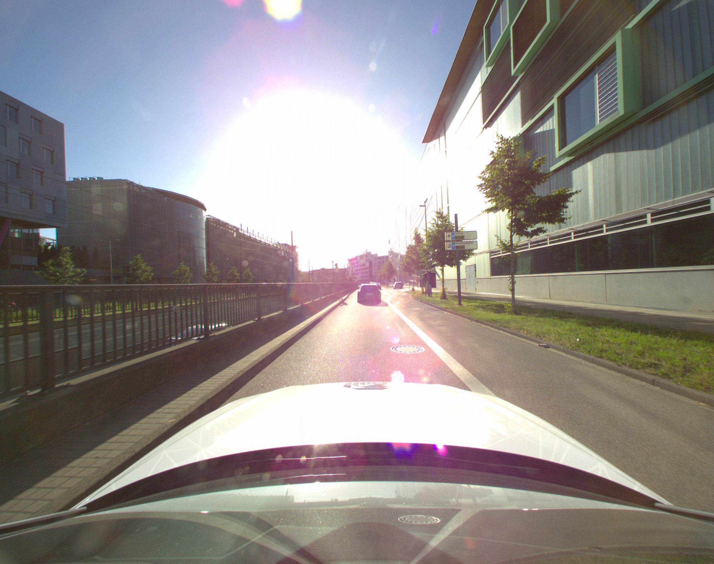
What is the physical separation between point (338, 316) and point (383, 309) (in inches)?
144

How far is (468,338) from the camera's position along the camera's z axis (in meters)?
6.93

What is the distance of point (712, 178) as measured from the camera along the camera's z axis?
8.32 metres

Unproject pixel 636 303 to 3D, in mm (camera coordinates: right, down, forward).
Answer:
(11166, 936, 10872)

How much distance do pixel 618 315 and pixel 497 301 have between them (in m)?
6.80

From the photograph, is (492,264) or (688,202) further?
(492,264)

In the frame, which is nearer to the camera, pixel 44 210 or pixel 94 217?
pixel 44 210

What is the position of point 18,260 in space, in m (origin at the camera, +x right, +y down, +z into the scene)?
(-48.40, -2.84, 37.66)

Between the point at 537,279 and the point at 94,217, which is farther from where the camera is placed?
the point at 94,217

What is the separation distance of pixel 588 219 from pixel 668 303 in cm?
504

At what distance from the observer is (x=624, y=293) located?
37.2ft

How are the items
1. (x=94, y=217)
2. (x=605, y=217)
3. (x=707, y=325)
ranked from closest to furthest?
(x=707, y=325)
(x=605, y=217)
(x=94, y=217)

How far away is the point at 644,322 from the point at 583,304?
5.10 m

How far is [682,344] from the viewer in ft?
16.9

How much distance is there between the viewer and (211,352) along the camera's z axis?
485cm

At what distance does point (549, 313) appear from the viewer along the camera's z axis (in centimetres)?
998

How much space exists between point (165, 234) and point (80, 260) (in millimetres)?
17622

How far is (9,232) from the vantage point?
1385 inches

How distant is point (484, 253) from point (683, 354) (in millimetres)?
21236

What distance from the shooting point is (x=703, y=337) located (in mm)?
5510

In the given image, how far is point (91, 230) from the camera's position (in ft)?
171

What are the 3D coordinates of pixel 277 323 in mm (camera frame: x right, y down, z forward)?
(-2684, 1377, 8528)

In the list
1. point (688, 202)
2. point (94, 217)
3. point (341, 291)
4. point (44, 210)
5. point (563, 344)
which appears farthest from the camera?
point (94, 217)
